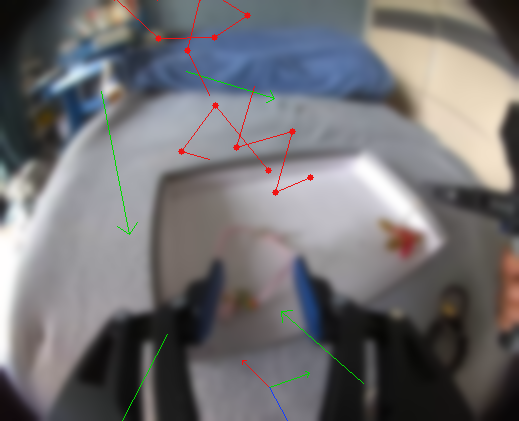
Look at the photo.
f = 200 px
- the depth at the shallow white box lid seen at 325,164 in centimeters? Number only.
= 27.0
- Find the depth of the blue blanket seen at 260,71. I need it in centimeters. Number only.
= 67.7
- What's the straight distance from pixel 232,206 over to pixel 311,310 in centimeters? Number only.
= 16.2
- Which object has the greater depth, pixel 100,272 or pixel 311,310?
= pixel 100,272
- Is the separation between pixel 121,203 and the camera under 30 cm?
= yes
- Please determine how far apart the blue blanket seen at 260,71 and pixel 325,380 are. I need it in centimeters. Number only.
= 91.8
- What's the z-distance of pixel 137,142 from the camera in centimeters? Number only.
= 33.4
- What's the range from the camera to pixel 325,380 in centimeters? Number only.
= 10.3
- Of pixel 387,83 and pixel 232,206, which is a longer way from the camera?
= pixel 387,83
